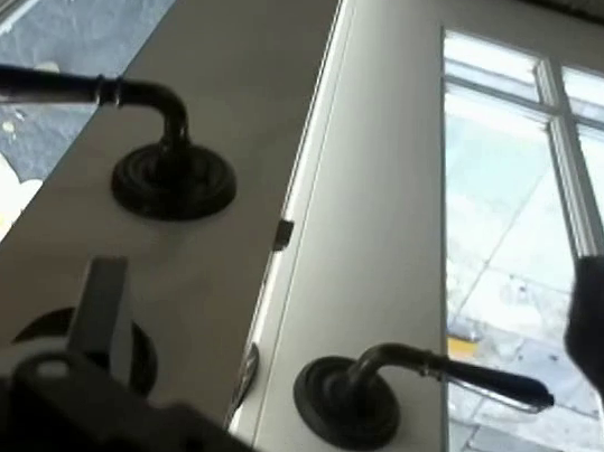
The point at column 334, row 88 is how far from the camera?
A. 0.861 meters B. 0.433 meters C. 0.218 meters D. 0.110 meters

A.

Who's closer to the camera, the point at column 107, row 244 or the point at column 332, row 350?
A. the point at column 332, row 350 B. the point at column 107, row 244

B.

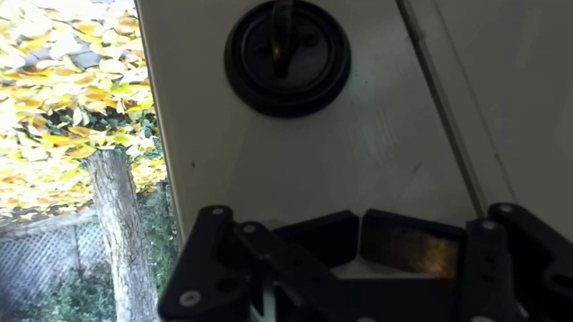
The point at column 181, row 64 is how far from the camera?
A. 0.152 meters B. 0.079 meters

A.

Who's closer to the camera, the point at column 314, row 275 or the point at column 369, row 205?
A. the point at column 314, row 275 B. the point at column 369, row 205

A.

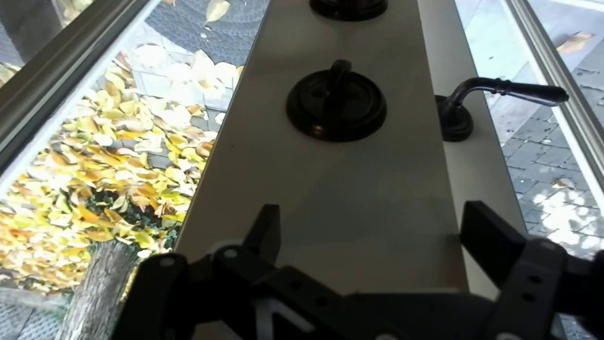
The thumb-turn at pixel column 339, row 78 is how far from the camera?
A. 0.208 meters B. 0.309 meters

A.

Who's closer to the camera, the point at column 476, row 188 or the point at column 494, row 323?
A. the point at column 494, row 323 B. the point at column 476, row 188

A.

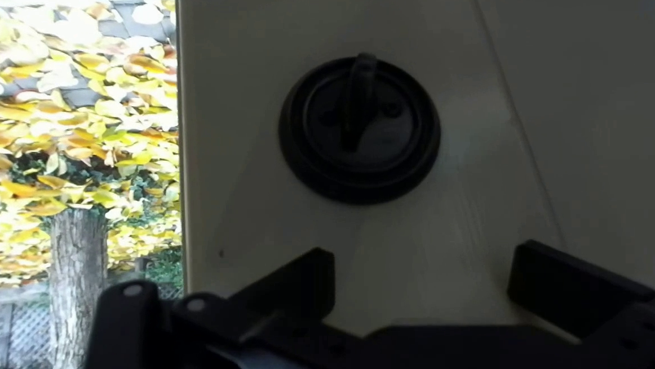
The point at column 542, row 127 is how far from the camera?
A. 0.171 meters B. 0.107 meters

A.

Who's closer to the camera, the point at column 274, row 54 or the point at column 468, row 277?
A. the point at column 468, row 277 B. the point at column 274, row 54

A.

